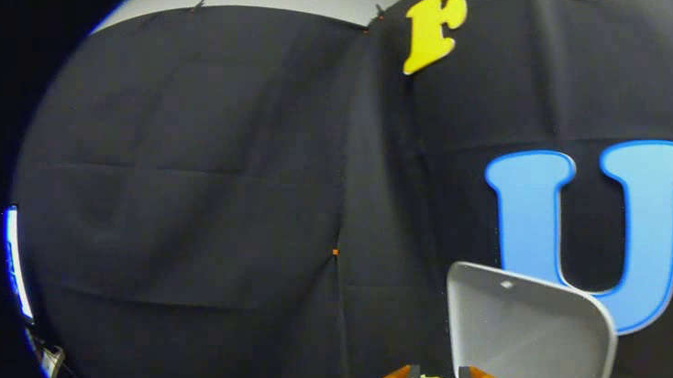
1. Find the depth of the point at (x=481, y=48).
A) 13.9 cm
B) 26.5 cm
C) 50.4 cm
C) 50.4 cm
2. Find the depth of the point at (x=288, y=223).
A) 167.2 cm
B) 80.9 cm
B) 80.9 cm
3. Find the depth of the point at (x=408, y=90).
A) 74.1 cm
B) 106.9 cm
A) 74.1 cm
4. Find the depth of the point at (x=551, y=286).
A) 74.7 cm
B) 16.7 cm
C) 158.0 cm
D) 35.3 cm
B) 16.7 cm
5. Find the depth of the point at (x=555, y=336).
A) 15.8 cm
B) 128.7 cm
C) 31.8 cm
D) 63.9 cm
A) 15.8 cm
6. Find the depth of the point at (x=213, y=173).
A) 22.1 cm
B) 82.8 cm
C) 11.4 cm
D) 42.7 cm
B) 82.8 cm
